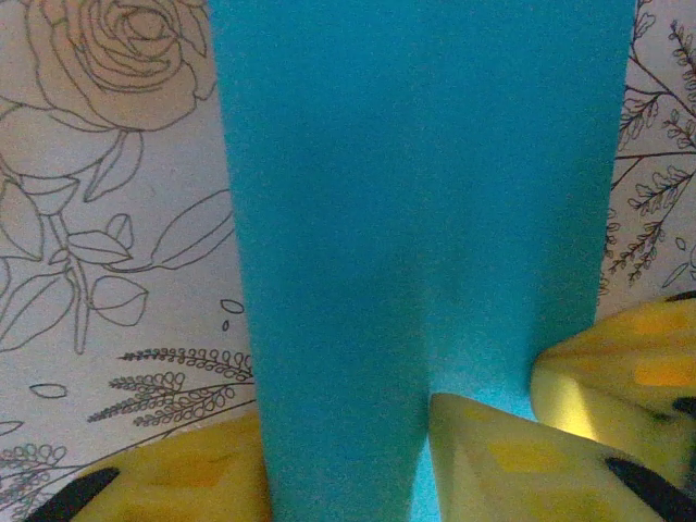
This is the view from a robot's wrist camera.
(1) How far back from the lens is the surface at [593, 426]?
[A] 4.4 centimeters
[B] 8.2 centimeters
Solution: B
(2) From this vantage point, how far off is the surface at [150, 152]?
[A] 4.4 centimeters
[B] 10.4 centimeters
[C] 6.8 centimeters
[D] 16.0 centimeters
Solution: C
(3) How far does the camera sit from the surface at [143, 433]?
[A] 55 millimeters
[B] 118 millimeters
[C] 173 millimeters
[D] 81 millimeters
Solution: D
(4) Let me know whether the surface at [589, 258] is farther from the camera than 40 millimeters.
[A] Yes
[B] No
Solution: A
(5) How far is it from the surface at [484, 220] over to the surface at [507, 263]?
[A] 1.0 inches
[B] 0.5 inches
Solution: B
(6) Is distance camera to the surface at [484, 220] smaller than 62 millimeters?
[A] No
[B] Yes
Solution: A
